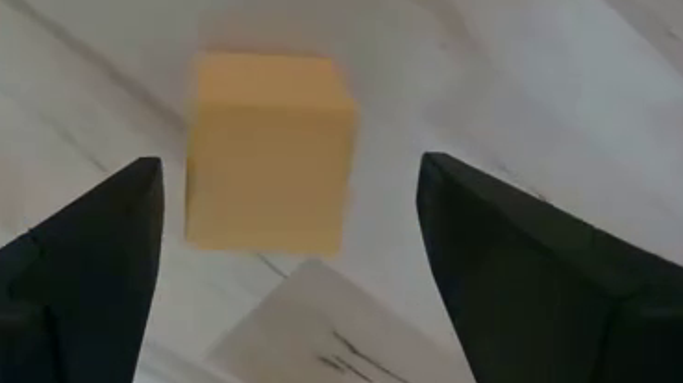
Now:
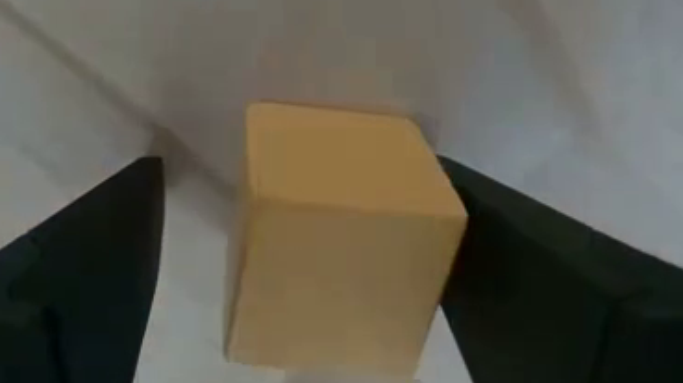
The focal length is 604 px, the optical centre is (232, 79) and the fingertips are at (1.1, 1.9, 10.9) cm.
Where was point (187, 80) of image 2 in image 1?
[149, 38]
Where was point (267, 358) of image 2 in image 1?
[221, 243]
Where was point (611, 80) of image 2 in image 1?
[484, 18]
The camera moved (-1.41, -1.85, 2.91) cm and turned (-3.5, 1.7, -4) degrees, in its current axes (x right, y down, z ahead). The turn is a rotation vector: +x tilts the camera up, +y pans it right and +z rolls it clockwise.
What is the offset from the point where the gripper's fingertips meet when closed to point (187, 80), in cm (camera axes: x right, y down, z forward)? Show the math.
In image 1: (149, 38)
Lens distortion: small
With the camera's turn undone = (149, 38) rotated by (3.5, -1.7, 4) degrees = (134, -6)
Disparity in y = -6 - 80 = -86 px
Pixels from centre = -6 - 79 = -85 px
Depth = (focal length · move down - pixels from centre · move ahead) / disparity = (604 · (-1.85) - (-85) · 2.91) / (-86) = (-1117.4 - (-247.35)) / (-86) = -870.05 / (-86) = 10.1 cm
Right of the camera = (x - centre x) · depth / focal length = (187 - 232) · 10.1 / 604 = -0.8 cm
Down from the camera = (y - centre y) · depth / focal length = (80 - 79) · 10.1 / 604 = 0.0 cm
From the fingertips = (right, down, depth) - fingertips = (-0.8, 0.0, 10.1) - (1.1, 1.9, 10.9) = (-1.9, -1.9, -0.8) cm
If I closed now, would that point be between the fingertips? no
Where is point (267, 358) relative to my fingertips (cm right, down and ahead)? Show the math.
In image 1: (221, 243)
Lens distortion: small
With the camera's turn undone = (221, 243) rotated by (3.5, -1.7, 4) degrees = (193, 202)
Disparity in y = 202 - 358 = -156 px
Pixels from centre = 202 - 79 = 123 px
Depth = (focal length · move down - pixels from centre · move ahead) / disparity = (604 · (-1.85) - 123 · 2.91) / (-156) = (-1117.4 - 357.93) / (-156) = -1475.33 / (-156) = 9.5 cm
Right of the camera = (x - centre x) · depth / focal length = (267 - 232) · 9.5 / 604 = 0.6 cm
Down from the camera = (y - centre y) · depth / focal length = (358 - 79) · 9.5 / 604 = 4.4 cm
From the fingertips = (right, down, depth) - fingertips = (0.6, 4.4, 9.5) - (1.1, 1.9, 10.9) = (-0.5, 2.5, -1.4) cm
If I closed now, would that point be between the fingertips? no
